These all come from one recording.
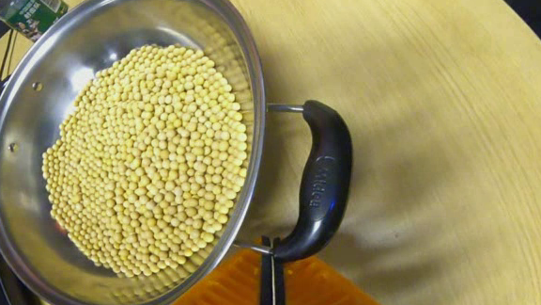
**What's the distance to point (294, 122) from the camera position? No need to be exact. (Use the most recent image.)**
Roughly 8 inches

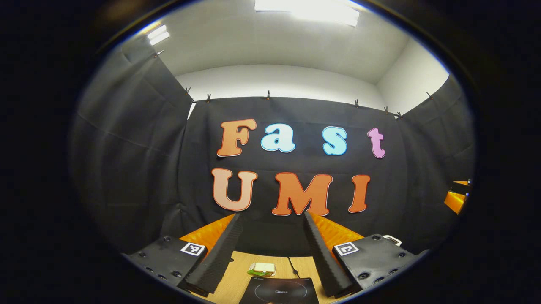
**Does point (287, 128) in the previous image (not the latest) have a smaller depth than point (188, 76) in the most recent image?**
Yes

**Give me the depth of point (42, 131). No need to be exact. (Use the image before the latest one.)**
Roughly 9 inches

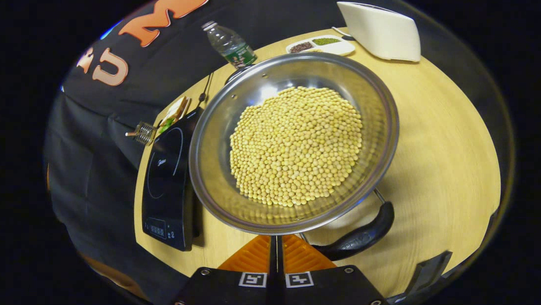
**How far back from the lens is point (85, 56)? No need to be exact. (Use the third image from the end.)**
Roughly 9 inches

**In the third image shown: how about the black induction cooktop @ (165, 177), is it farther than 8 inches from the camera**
Yes

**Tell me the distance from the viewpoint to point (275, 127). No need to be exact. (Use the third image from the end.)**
Roughly 8 inches

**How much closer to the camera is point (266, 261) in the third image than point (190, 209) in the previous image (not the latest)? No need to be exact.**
25 inches

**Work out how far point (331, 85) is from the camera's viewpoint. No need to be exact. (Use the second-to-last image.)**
Roughly 70 inches

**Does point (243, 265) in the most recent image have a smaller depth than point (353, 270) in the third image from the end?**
Yes

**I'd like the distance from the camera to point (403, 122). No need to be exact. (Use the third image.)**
Roughly 7 inches

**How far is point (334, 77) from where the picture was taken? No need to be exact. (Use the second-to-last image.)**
Roughly 72 inches

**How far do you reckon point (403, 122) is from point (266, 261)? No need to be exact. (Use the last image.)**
Roughly 10 inches

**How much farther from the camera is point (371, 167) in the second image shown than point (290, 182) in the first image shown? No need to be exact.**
20 inches

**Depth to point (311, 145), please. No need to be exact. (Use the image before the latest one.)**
Roughly 31 inches

